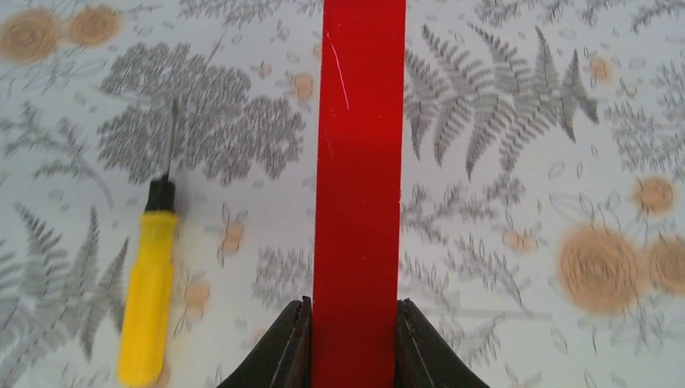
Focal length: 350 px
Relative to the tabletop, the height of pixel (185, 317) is 0 millimetres.
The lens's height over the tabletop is 189 millimetres.
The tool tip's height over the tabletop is 88 millimetres.
